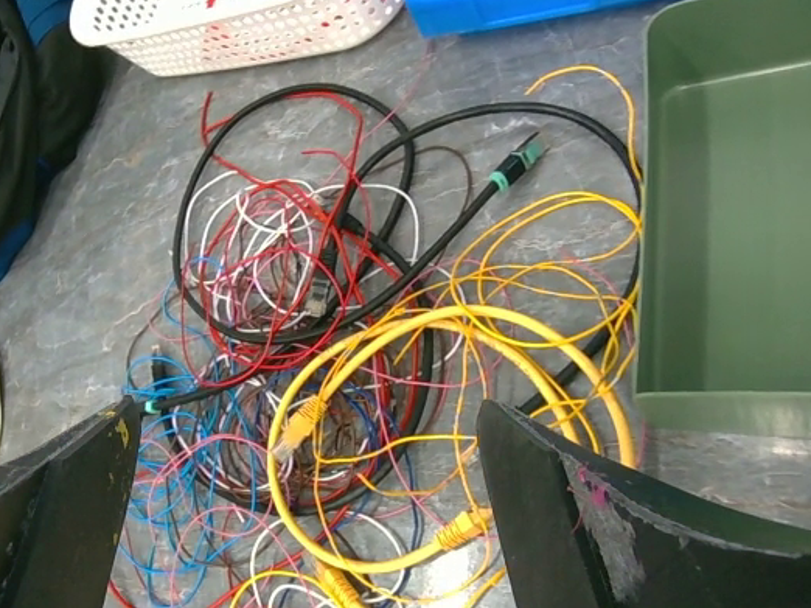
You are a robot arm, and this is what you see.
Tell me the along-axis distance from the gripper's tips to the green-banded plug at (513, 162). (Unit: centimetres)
22.6 cm.
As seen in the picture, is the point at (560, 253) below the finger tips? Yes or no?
No.
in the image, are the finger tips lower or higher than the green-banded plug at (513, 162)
Lower.
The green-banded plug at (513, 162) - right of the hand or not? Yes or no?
Yes.
